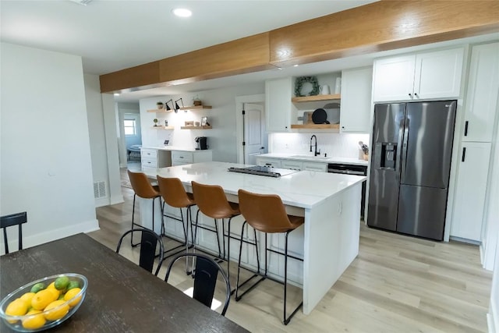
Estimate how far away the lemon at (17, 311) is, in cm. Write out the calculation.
Opposite edges: (6, 320), (26, 302)
Real size: about 9.6 cm
Size in pixels = sqrt((26 - 6)^2 + (320 - 302)^2) = 27 px
Focal length: about 270 px
Distance from the camera = focal length * real size / size in pixels = 270 * 9.6 / 27 = 96.0 cm
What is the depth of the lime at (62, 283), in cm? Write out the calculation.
Opposite edges: (54, 283), (69, 283)
Real size: about 6.0 cm
Size in pixels = 69 - 54 = 15 px
Distance from the camera = focal length * real size / size in pixels = 270 * 6.0 / 15 = 108.0 cm
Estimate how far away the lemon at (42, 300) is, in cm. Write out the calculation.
Opposite edges: (33, 309), (56, 291)
Real size: about 10.7 cm
Size in pixels = sqrt((56 - 33)^2 + (309 - 291)^2) = 29 px
Distance from the camera = focal length * real size / size in pixels = 270 * 10.7 / 29 = 99.6 cm
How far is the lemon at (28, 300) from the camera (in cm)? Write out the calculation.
Opposite edges: (24, 302), (35, 293)
Real size: about 5.1 cm
Size in pixels = sqrt((35 - 24)^2 + (302 - 293)^2) = 14 px
Distance from the camera = focal length * real size / size in pixels = 270 * 5.1 / 14 = 98.4 cm
